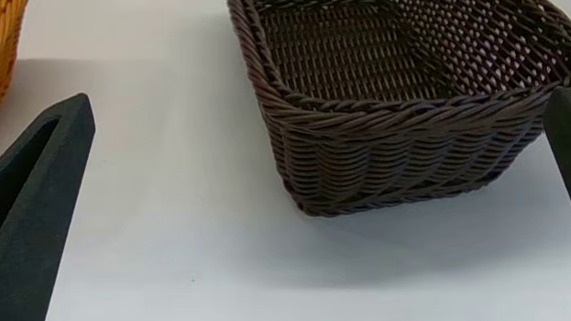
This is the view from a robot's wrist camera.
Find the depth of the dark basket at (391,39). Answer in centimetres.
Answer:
48.5
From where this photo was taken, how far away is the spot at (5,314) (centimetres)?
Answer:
8.0
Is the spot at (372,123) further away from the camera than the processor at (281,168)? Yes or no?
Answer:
Not visible
